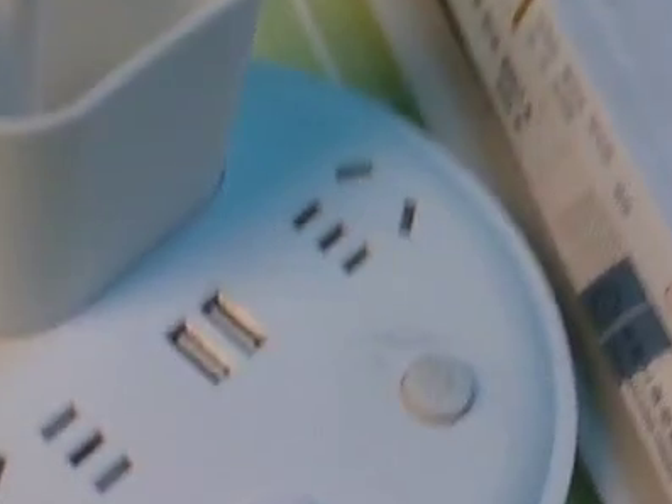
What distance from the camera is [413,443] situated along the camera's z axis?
28.6cm

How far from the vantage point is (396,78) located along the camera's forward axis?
385mm

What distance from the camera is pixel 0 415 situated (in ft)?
0.898

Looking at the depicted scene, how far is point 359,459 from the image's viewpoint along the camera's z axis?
0.281m

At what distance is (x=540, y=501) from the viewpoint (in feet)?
0.946

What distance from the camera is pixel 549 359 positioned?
1.017 ft

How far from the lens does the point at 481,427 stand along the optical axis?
0.292 m
